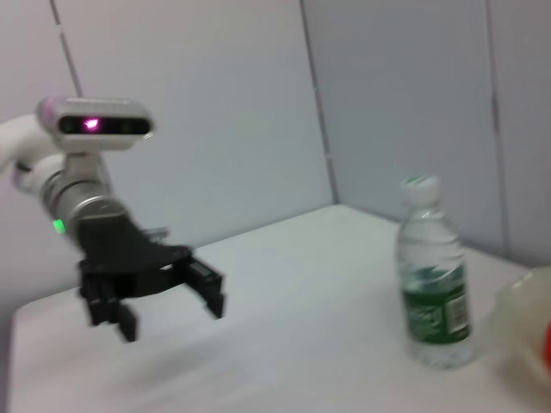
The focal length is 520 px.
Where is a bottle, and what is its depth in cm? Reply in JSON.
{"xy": [429, 251], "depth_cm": 44.9}
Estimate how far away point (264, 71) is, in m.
0.884
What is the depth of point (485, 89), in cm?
62.7
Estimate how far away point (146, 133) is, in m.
0.449
